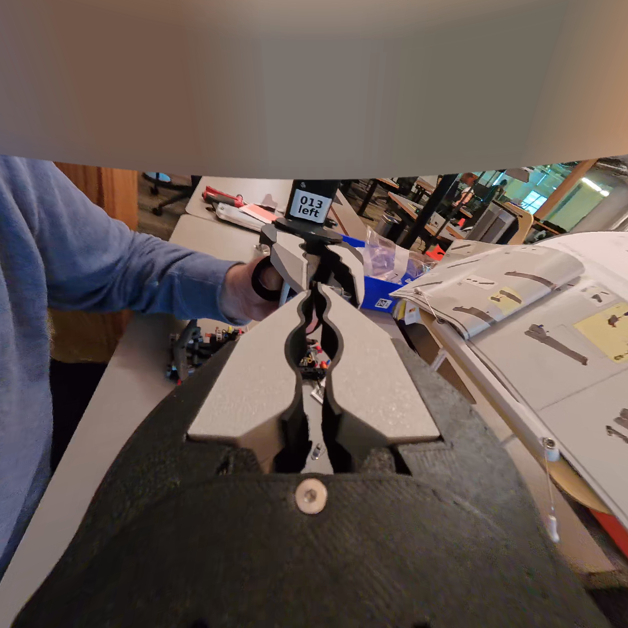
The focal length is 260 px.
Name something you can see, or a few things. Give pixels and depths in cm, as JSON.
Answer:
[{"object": "open instruction booklet", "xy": [509, 305], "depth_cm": 37.4}, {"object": "black partial build", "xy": [190, 350], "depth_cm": 39.1}]

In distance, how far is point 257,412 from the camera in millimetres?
69

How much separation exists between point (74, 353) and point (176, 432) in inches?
42.78

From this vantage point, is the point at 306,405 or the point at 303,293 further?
the point at 306,405

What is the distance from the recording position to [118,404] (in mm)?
316

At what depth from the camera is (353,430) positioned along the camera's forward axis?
0.225 feet

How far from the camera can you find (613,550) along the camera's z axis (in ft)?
3.337

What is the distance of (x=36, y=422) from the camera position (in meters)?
0.256

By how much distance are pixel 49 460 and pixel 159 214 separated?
226.1 centimetres

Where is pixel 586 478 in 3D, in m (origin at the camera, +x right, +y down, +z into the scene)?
(0.283, 0.170, 0.273)

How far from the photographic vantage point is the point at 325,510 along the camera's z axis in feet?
0.157

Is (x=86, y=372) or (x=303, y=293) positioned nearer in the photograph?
(x=303, y=293)

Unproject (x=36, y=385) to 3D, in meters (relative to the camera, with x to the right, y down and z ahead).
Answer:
(-0.281, 0.073, 0.267)

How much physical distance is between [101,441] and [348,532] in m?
0.350

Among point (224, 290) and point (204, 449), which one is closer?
point (204, 449)

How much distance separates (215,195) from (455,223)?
429.5cm

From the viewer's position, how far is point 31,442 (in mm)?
244

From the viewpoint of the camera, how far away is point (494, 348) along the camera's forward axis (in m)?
0.362
